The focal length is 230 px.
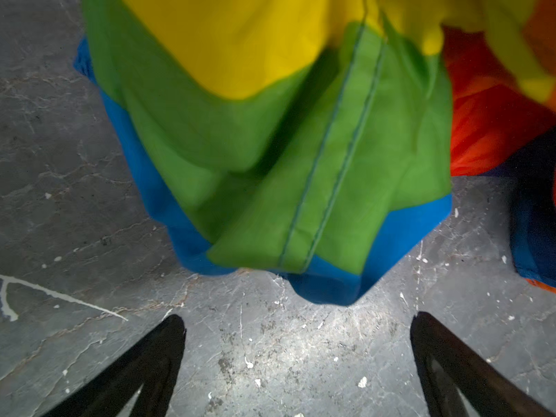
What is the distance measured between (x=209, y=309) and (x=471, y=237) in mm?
212

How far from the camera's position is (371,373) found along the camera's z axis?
0.563 ft

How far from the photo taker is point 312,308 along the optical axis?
0.545 feet

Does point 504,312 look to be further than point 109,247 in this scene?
Yes

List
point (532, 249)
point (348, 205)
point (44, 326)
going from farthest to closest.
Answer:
point (532, 249) > point (44, 326) > point (348, 205)

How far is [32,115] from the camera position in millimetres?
147

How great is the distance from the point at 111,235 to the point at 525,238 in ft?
1.006

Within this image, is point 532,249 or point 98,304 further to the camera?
point 532,249

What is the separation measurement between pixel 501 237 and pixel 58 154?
331 millimetres

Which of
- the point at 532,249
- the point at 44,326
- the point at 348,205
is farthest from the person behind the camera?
the point at 532,249

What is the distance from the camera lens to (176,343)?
0.092 metres

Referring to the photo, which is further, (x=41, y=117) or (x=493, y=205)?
(x=493, y=205)

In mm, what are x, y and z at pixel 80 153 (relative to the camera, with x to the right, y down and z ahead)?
(-116, -31, 149)

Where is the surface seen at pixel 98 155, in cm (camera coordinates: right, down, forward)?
(-10.7, -3.0, 15.1)

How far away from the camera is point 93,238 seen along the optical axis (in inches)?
5.92

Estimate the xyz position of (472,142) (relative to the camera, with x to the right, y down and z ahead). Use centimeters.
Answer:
(13.3, -4.2, 14.5)

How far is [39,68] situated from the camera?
0.147m

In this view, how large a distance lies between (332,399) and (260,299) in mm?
86

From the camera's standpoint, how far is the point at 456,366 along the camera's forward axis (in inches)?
2.58

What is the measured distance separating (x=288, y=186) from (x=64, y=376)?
0.583ft

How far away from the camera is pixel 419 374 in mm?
87

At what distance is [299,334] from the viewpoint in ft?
0.542

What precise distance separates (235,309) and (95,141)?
12.9 centimetres
